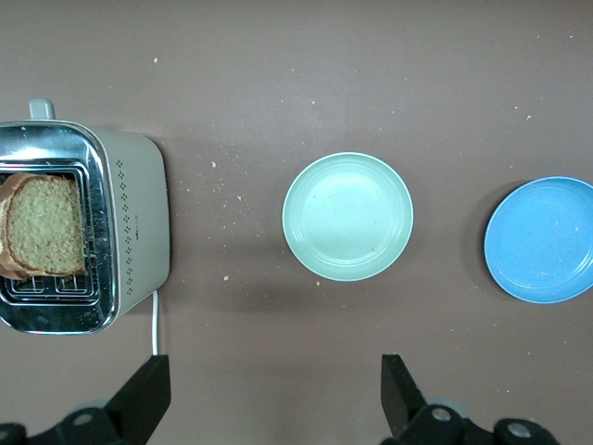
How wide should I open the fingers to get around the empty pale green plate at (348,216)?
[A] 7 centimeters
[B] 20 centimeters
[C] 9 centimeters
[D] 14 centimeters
[B] 20 centimeters
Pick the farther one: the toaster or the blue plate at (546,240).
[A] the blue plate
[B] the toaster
[A] the blue plate
